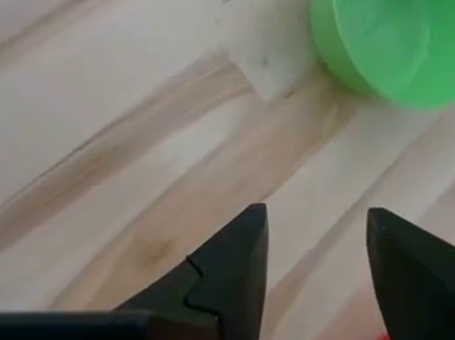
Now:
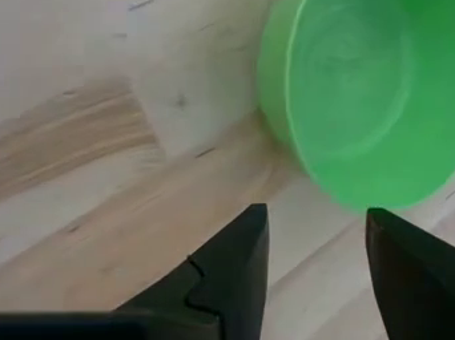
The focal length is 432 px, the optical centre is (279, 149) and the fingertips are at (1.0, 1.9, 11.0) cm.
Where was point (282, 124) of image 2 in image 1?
[343, 66]
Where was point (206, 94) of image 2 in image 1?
[282, 54]
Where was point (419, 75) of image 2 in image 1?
[433, 20]
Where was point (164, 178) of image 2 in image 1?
[264, 116]
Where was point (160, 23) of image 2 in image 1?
[241, 9]
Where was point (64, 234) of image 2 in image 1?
[202, 164]
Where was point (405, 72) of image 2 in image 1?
[422, 21]
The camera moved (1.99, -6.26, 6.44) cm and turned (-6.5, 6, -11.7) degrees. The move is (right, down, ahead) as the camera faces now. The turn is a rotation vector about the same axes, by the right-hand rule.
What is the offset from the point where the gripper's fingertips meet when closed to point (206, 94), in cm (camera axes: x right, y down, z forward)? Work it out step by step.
Match in image 1: (282, 54)
Lens distortion: small
Without the rotation = (282, 54) rotated by (6.5, -6, 11.7) degrees = (261, -1)
Shift in y = -1 - 94 = -95 px
Pixels from centre = -1 - 149 = -150 px
Depth = (focal length * move down - pixels from centre * move ahead) / shift = (432 * (-6.26) - (-150) * 6.44) / (-95) = (-2704.32 - (-966)) / (-95) = -1738.32 / (-95) = 18.3 cm
Right of the camera = (x - centre x) * depth / focal length = (206 - 279) * 18.3 / 432 = -3.1 cm
Down from the camera = (y - centre y) * depth / focal length = (94 - 149) * 18.3 / 432 = -2.3 cm
From the fingertips = (right, down, depth) - fingertips = (-3.1, -2.3, 18.3) - (1.0, 1.9, 11.0) = (-4.1, -4.2, 7.3) cm
Between the fingers? no
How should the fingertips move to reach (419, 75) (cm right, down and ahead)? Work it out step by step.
Match in image 1: (433, 20)
Lens distortion: small
Without the rotation = (433, 20) rotated by (6.5, -6, 11.7) degrees = (416, 0)
Shift in y = 0 - 75 = -75 px
Pixels from centre = 0 - 149 = -149 px
Depth = (focal length * move down - pixels from centre * move ahead) / shift = (432 * (-6.26) - (-149) * 6.44) / (-75) = (-2704.32 - (-959.56)) / (-75) = -1744.76 / (-75) = 23.3 cm
Right of the camera = (x - centre x) * depth / focal length = (419 - 279) * 23.3 / 432 = 7.6 cm
Down from the camera = (y - centre y) * depth / focal length = (75 - 149) * 23.3 / 432 = -4.0 cm
From the fingertips = (right, down, depth) - fingertips = (7.6, -4.0, 23.3) - (1.0, 1.9, 11.0) = (6.6, -5.9, 12.3) cm
Between the fingers? no
